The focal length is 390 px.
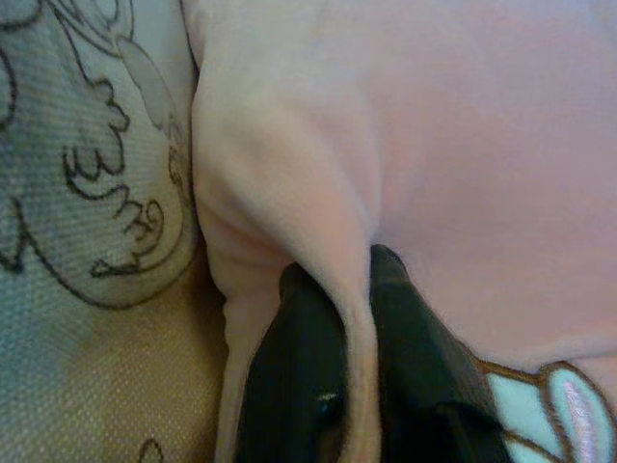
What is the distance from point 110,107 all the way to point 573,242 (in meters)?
0.125

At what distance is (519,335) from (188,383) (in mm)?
88

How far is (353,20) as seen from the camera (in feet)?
0.371

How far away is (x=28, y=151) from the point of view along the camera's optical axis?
0.067m

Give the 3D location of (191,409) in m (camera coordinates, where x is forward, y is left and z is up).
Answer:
(0.100, 0.031, -0.046)

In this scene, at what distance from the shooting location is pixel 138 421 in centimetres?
9.0

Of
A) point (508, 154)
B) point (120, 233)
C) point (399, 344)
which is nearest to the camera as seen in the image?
point (399, 344)

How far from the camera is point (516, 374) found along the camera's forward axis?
9.3 centimetres

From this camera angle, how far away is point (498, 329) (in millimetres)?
102

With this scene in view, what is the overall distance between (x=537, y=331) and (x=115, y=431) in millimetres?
106

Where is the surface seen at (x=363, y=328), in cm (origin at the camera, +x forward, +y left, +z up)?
(6.3, -0.8, -1.5)

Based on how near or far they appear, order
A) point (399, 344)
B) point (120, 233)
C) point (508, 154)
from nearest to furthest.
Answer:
point (399, 344) < point (120, 233) < point (508, 154)

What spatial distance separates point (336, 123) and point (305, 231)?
0.034 meters

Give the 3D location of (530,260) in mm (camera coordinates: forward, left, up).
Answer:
(108, -61, -8)

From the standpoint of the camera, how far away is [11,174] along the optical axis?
0.211ft

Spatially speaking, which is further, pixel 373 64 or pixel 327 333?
pixel 373 64

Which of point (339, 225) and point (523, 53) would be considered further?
point (523, 53)

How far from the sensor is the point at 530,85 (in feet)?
0.385

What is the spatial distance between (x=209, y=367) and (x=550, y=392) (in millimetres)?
88

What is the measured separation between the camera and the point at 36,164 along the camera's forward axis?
6.8cm

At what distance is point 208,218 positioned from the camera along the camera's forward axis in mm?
104

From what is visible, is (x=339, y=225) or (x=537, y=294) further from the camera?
(x=537, y=294)

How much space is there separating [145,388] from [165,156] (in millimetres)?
58
